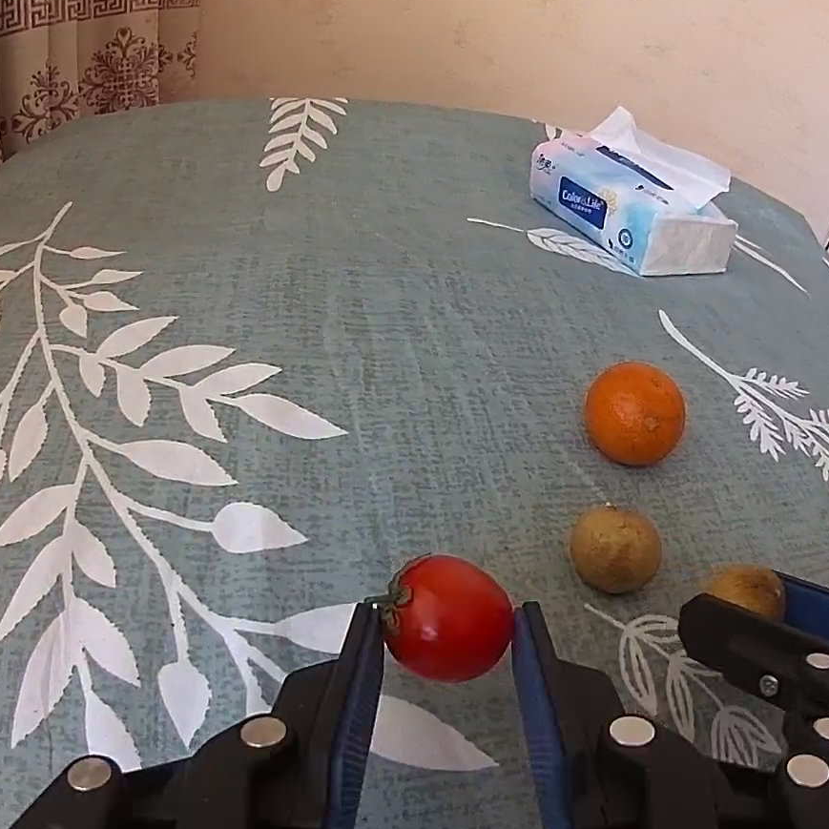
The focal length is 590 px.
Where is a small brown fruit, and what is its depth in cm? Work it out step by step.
Pixel: (614, 545)
Endpoints: (604, 592), (625, 509)
Apparent span = √((625 - 604)² + (592 - 509)²) = 86 px
True span ≈ 2.5 cm
Distance from the camera = focal length × true span / apparent span = 590 × 2.5 / 86 = 17.2 cm
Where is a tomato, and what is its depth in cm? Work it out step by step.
Pixel: (445, 613)
Endpoints: (431, 678), (465, 561)
Apparent span = √((465 - 431)² + (678 - 561)²) = 122 px
True span ≈ 2.5 cm
Distance from the camera = focal length × true span / apparent span = 590 × 2.5 / 122 = 12.1 cm
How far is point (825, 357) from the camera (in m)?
0.320
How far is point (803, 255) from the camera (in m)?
0.445
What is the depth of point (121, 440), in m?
0.184
